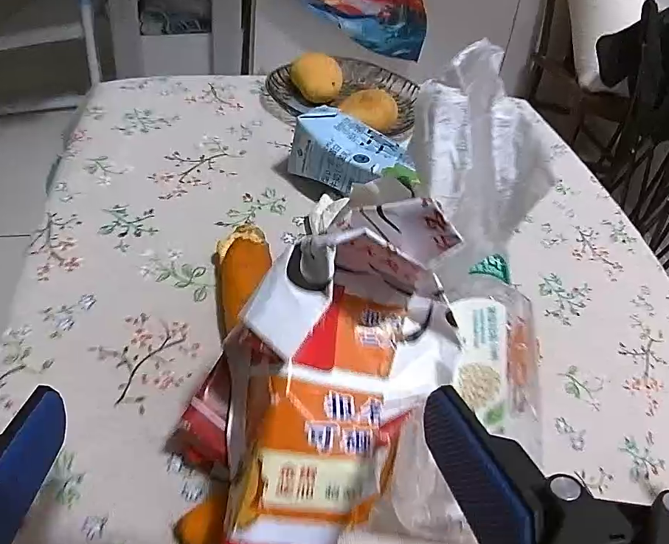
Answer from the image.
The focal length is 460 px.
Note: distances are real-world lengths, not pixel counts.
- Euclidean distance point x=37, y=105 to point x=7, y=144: 18.5 cm
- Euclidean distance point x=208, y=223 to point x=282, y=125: 13.2 cm
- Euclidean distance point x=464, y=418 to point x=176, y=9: 120.4 cm
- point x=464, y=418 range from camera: 10.0 cm
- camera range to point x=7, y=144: 96.9 cm
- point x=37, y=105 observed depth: 107.8 cm
